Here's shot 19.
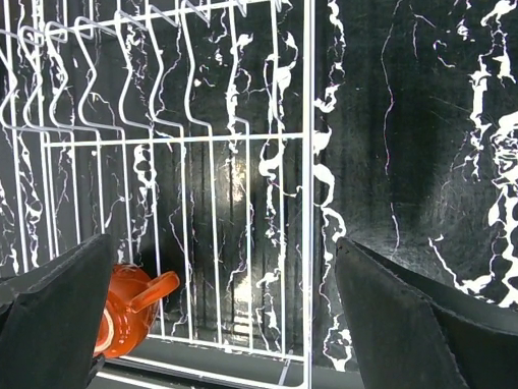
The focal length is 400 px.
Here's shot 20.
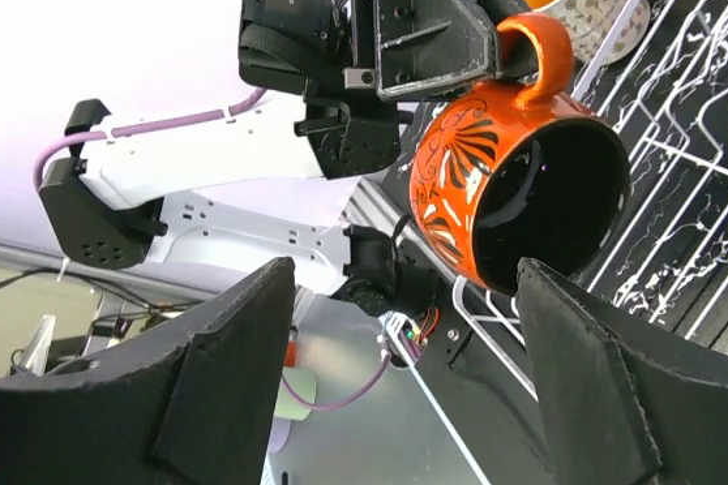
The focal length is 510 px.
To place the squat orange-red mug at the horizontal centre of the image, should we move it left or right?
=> left
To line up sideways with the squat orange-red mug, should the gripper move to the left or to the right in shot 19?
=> left
